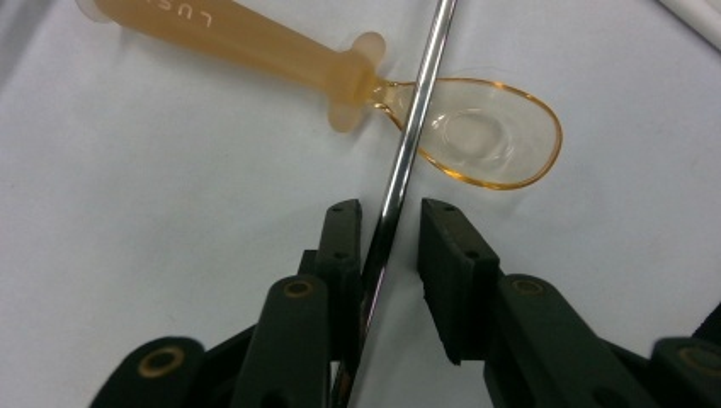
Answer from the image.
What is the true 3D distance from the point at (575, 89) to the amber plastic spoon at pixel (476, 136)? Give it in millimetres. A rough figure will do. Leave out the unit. 31
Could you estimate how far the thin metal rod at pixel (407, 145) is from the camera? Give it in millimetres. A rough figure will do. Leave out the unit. 108
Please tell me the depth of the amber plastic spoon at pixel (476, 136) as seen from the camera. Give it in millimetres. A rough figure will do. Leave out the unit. 108
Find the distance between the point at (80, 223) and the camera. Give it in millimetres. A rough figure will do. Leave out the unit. 115
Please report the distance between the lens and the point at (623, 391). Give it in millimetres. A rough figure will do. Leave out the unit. 46
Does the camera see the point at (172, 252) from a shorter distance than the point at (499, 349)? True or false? False
